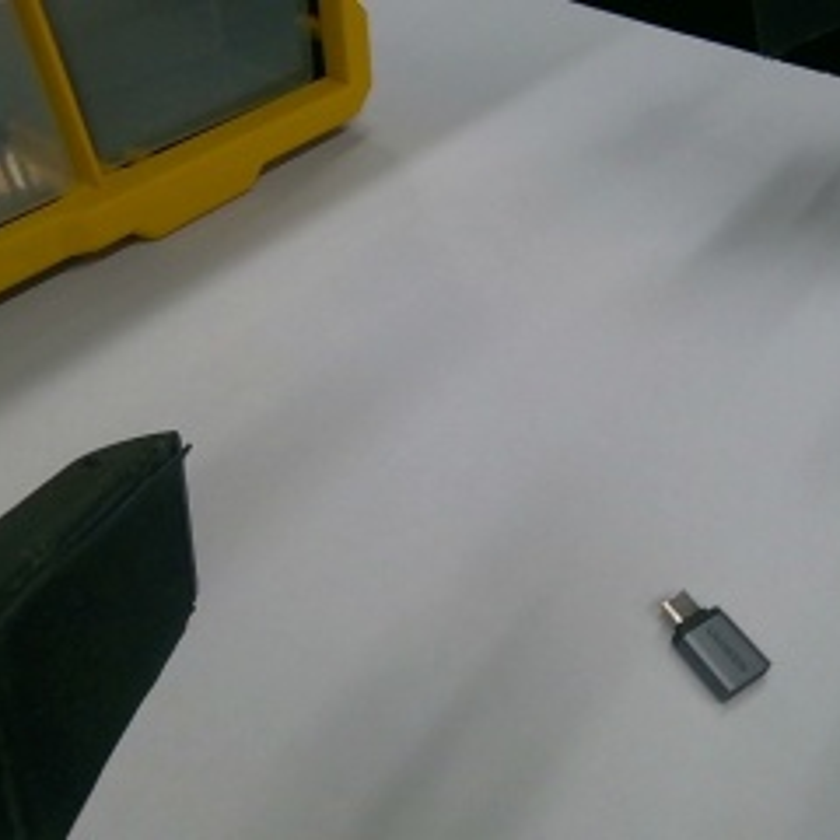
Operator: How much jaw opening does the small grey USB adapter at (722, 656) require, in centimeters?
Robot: Roughly 1.5 cm
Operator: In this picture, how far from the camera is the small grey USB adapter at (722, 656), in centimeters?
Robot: Roughly 17.9 cm
